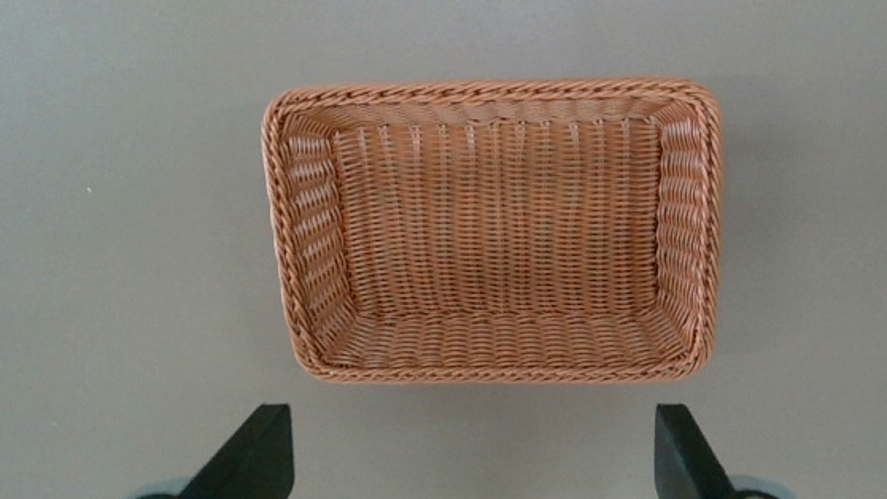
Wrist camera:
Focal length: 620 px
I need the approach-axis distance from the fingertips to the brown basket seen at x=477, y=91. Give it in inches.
11.6 in

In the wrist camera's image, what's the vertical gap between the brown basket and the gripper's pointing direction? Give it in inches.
up: 4.1 in

